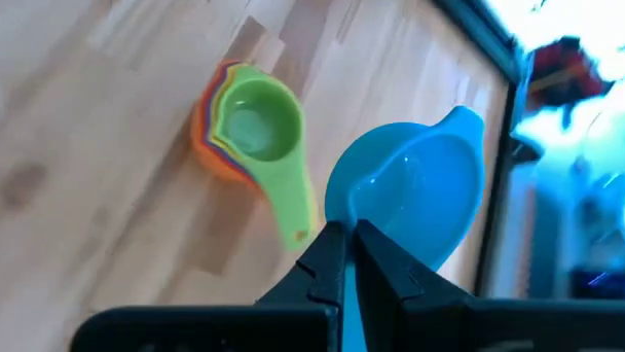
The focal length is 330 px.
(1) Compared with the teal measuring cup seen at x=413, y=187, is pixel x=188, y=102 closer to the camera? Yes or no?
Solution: No
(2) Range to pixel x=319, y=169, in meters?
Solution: Its depth is about 0.341 meters.
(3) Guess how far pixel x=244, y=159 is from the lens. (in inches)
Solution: Roughly 9.2 inches.
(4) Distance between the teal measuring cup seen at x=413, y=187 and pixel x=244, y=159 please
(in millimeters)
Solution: Just about 126 millimeters.
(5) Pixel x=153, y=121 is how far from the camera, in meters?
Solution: Approximately 0.267 meters.
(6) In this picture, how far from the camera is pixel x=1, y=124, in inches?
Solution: Depth: 8.6 inches.
